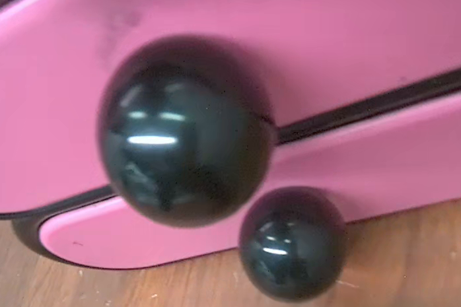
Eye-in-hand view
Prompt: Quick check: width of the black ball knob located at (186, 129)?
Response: Roughly 29 mm

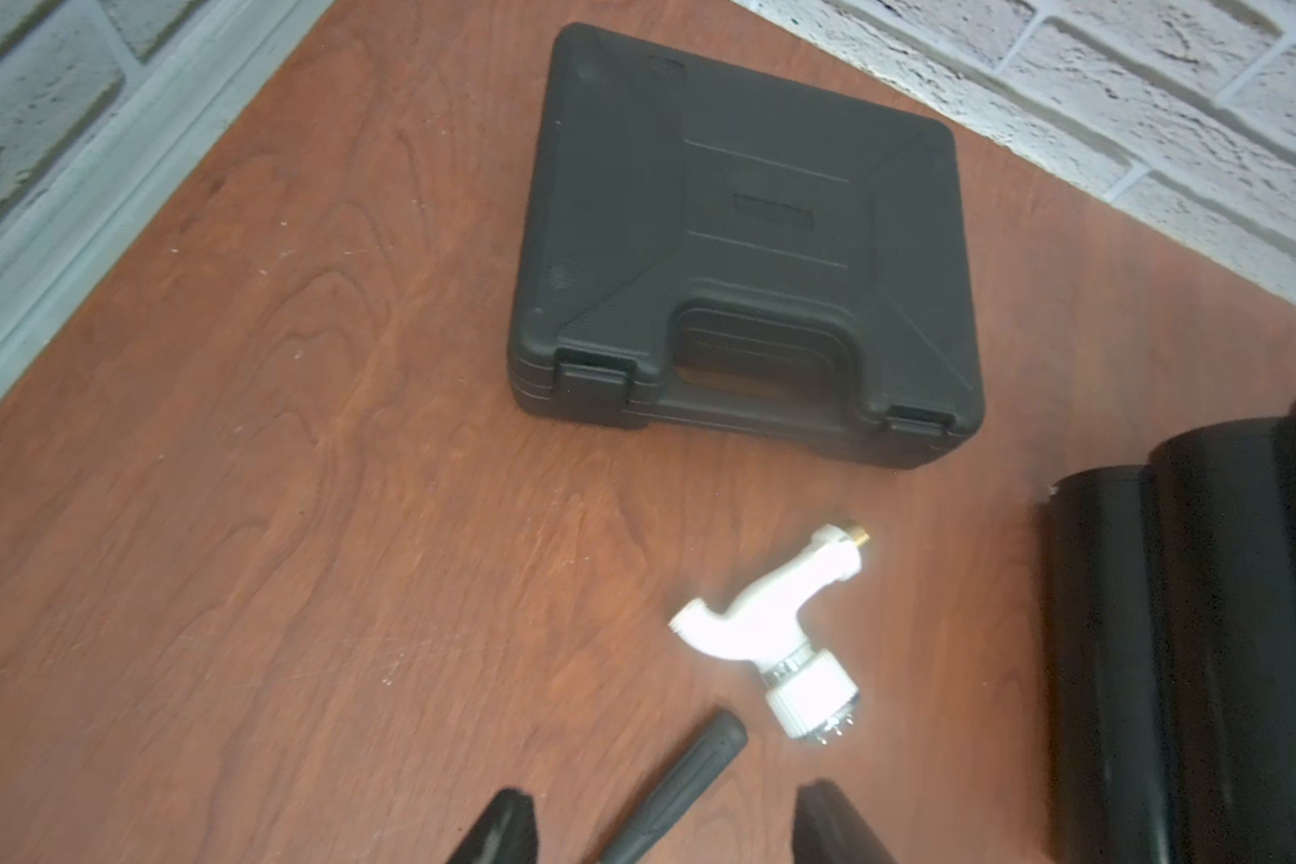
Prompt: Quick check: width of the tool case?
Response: Roughly 225 mm

